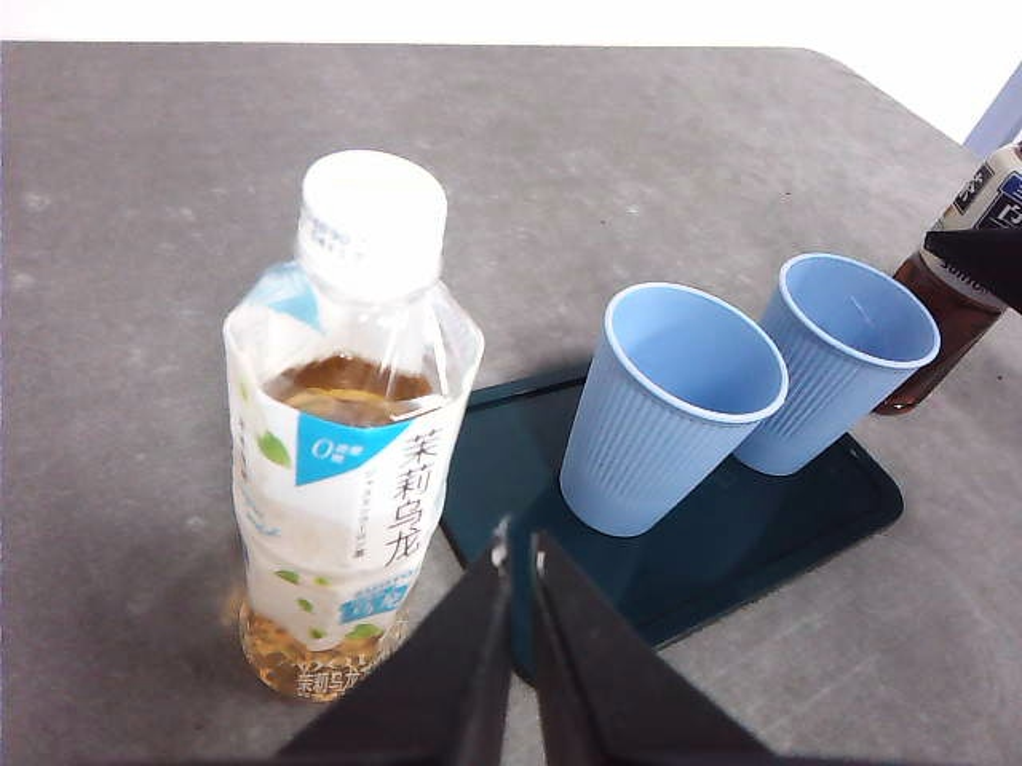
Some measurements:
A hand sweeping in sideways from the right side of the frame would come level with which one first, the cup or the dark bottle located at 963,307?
the dark bottle

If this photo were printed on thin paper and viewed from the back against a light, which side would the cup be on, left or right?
left

